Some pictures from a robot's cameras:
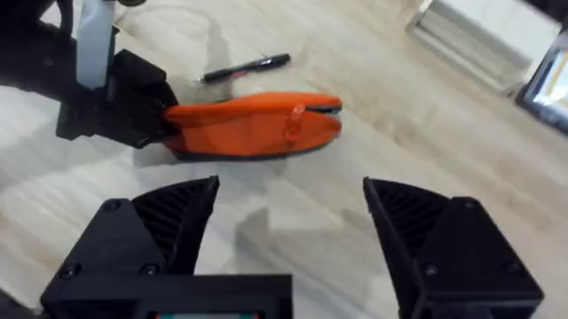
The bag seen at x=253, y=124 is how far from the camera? The depth is 37.6 centimetres.
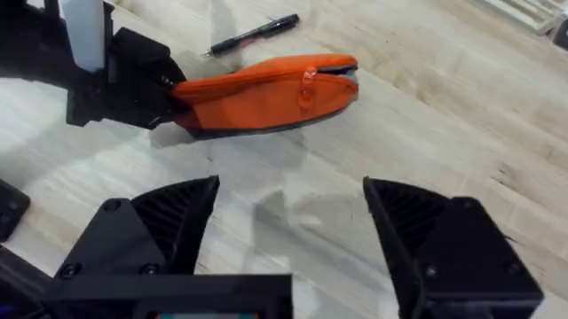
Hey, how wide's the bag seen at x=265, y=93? About 8.1 centimetres.
